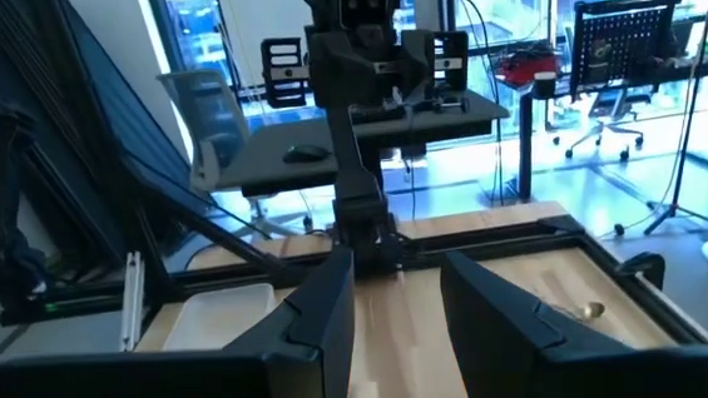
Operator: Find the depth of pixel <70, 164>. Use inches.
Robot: That's 102 inches.
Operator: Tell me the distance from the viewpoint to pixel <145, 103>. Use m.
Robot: That's 3.17 meters.
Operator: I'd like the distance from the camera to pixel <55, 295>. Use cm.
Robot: Maybe 75 centimeters.
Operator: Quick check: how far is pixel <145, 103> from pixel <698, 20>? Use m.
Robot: Close to 3.68 meters.
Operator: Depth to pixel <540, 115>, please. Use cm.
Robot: About 341 centimeters.
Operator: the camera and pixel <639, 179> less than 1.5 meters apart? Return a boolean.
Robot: false
